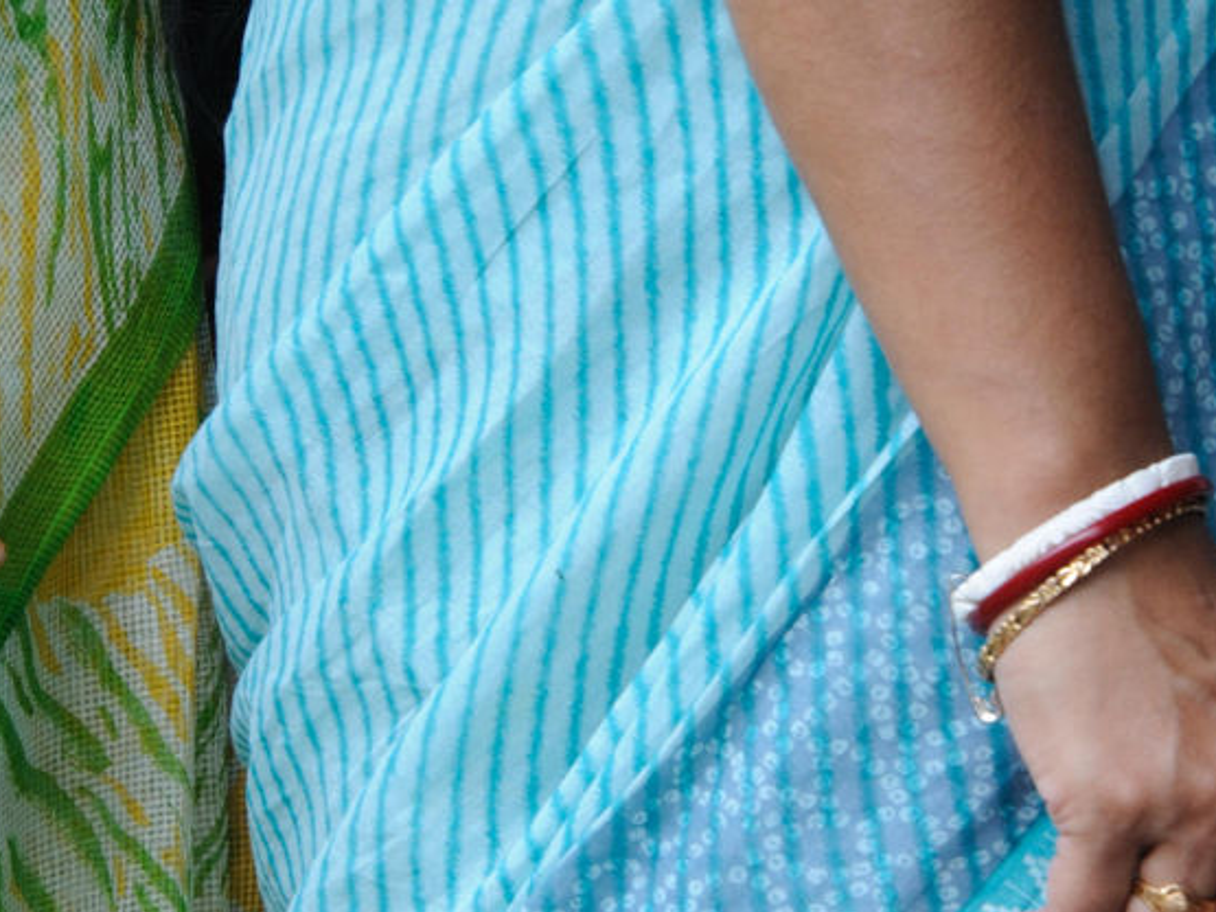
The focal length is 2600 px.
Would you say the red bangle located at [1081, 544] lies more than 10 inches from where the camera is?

yes

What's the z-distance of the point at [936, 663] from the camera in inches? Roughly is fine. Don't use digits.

twenty-four inches

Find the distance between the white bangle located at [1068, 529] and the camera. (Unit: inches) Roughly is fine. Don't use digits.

twenty-two inches

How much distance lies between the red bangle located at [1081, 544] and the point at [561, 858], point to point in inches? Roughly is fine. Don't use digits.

six inches

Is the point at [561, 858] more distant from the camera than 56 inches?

no

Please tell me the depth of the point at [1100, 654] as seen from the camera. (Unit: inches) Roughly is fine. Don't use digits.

twenty-two inches

